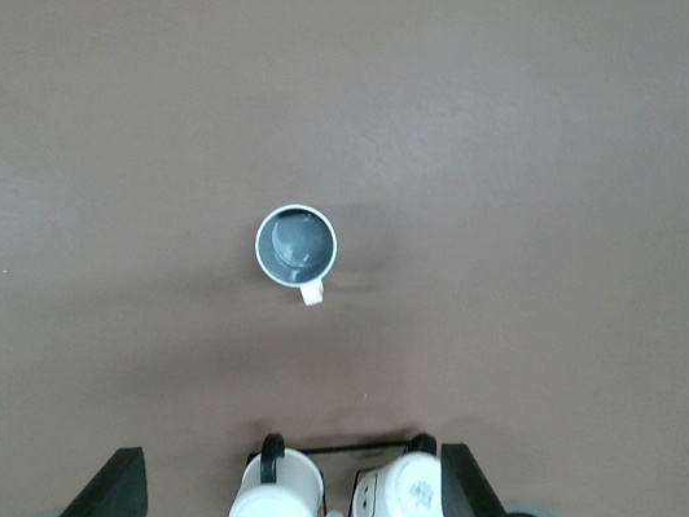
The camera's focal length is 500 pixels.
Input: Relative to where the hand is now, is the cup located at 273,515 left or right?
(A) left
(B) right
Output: A
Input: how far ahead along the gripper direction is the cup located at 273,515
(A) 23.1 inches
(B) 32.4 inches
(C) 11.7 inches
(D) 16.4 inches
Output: C
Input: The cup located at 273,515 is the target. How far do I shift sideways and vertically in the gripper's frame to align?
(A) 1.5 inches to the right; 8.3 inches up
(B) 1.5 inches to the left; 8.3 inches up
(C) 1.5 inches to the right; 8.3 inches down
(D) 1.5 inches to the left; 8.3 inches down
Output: D
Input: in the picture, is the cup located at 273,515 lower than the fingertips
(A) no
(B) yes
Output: B
